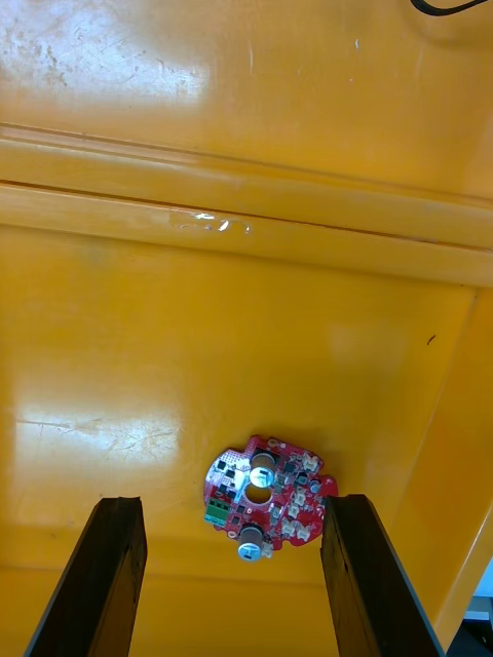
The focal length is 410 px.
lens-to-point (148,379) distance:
249 mm
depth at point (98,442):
264 mm
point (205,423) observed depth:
262 mm
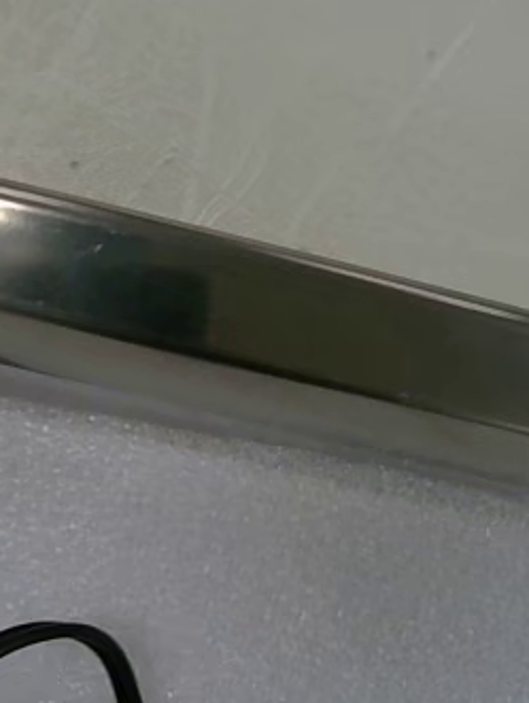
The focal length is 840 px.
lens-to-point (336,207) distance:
117 mm
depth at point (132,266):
81 mm
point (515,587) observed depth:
118 mm
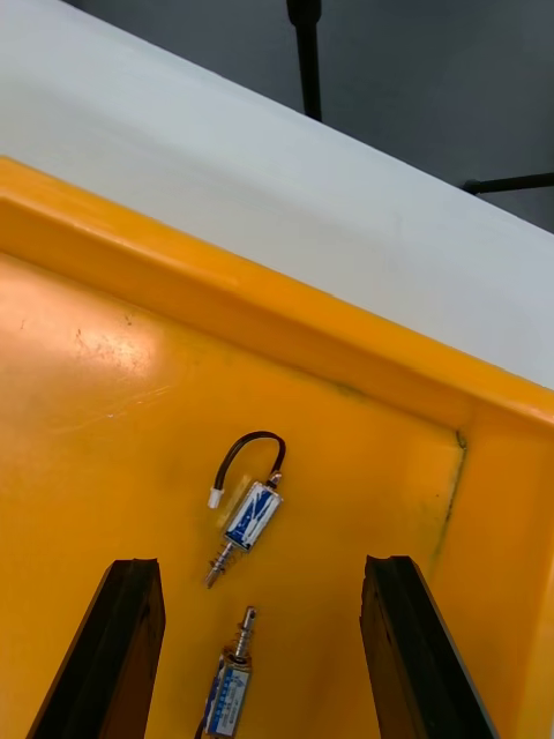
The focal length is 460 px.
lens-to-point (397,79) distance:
1171 mm
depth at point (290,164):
259 mm
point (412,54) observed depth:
1193 mm
